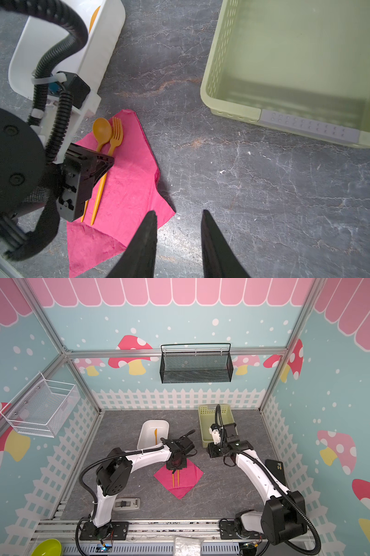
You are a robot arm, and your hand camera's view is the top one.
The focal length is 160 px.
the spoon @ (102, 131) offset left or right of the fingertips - left by 13 cm
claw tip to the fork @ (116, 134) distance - 22 cm
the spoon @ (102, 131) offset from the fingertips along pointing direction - 19 cm
